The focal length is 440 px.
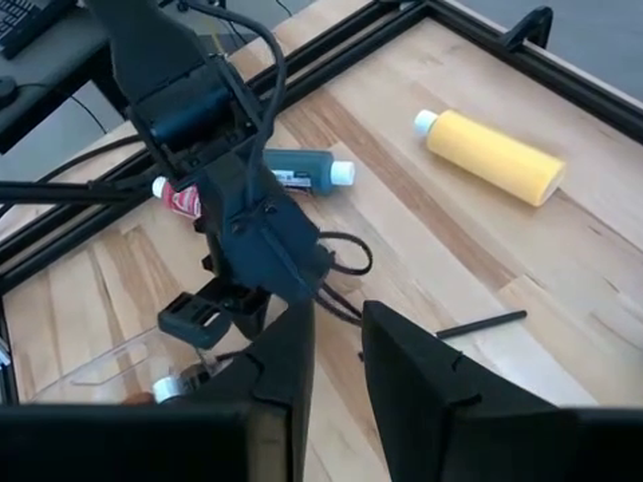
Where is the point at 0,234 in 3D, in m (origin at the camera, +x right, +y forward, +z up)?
(-0.478, 0.617, 0.009)

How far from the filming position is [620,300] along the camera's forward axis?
1.310 feet

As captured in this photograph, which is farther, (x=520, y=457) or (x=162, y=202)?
(x=162, y=202)

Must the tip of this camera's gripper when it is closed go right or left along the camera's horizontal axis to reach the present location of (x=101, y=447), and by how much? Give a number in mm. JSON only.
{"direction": "left", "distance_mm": 23}

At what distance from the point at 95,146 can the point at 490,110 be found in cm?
57.8

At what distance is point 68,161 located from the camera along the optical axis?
0.663 meters

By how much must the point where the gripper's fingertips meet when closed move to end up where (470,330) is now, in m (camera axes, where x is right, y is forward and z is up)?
(0.134, 0.302, -0.064)

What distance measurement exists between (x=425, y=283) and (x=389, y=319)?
36.6 cm

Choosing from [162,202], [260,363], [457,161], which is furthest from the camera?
[162,202]

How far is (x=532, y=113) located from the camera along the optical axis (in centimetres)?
52.0

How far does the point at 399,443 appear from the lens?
7.9 centimetres

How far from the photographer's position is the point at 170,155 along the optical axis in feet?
0.969

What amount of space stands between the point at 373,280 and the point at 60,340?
384mm

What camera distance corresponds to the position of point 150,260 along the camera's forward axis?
0.540 m

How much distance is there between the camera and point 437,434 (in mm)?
64

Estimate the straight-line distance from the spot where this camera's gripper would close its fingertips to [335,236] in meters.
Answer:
0.386

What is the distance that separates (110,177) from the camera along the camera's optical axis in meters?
0.606

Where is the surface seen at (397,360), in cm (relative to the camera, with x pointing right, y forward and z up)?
(1.4, 7.9, -2.2)

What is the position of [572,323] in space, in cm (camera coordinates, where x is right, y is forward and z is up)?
(22.4, 39.8, -7.4)

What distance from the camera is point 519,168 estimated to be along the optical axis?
0.441m

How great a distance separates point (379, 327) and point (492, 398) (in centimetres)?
3.0

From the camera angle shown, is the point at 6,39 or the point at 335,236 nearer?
the point at 335,236

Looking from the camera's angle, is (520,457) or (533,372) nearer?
(520,457)

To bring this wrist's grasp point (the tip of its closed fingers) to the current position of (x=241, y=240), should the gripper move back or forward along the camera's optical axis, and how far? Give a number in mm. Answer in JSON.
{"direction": "forward", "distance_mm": 193}

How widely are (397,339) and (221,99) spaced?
25.3 cm

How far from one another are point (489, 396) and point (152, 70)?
294 mm

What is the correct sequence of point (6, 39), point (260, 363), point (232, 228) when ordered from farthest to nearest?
point (6, 39) → point (232, 228) → point (260, 363)
